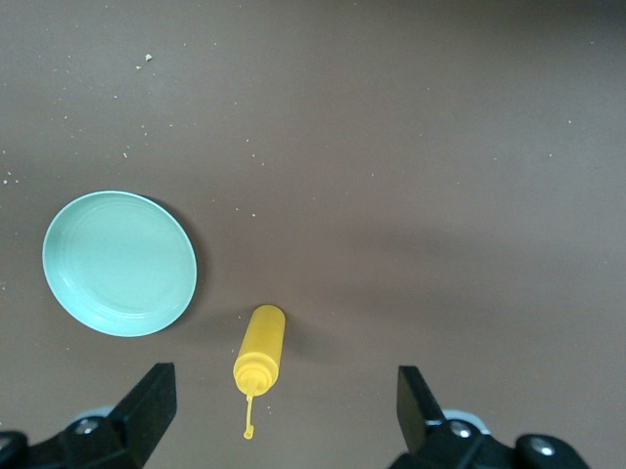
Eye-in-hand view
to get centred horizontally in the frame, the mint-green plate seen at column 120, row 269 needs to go right.
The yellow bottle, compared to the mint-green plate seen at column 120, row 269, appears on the right side in the image.
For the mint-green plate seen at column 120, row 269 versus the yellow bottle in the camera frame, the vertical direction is up.
